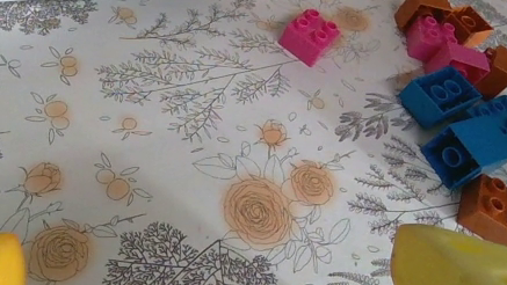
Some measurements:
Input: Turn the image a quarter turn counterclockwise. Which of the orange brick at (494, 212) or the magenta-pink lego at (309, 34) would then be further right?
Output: the orange brick
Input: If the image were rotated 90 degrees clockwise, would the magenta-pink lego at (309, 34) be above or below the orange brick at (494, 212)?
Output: above
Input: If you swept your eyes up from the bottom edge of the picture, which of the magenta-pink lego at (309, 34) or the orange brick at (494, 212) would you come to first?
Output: the orange brick
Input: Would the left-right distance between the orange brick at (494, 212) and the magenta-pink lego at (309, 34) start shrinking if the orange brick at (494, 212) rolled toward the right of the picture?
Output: no
